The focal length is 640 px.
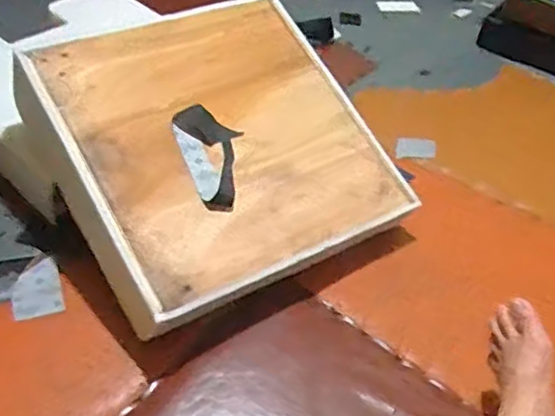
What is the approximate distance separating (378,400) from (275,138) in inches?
18.41

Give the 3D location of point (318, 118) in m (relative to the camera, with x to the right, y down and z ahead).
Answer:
(0.072, -0.160, 1.169)

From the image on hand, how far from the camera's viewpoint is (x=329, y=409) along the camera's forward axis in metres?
0.932

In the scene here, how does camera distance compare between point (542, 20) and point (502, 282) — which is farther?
point (542, 20)

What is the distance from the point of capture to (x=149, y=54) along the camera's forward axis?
1.101 meters

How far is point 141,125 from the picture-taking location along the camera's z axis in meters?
1.064

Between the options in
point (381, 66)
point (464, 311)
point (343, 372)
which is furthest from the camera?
point (381, 66)

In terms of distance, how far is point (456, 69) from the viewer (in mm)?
1699

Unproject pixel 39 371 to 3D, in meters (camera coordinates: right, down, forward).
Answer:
(-0.348, 0.240, 0.906)

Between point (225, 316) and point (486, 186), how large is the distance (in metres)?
0.652

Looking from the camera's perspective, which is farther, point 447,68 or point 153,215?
point 447,68

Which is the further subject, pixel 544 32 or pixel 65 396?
pixel 544 32

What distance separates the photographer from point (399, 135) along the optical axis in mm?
1462

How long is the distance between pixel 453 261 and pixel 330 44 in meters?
0.779

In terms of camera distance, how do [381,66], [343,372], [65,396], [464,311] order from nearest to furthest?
[65,396] → [343,372] → [464,311] → [381,66]

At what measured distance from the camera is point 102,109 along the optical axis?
1044 mm

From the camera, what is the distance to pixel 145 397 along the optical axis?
907 millimetres

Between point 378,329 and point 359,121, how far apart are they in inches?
15.42

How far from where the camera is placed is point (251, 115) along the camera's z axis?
1141 mm

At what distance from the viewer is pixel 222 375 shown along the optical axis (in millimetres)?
947

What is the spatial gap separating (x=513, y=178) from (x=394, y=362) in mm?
590

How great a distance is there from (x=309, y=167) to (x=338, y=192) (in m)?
0.066

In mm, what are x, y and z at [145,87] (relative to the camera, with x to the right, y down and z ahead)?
(-224, -205, 1081)
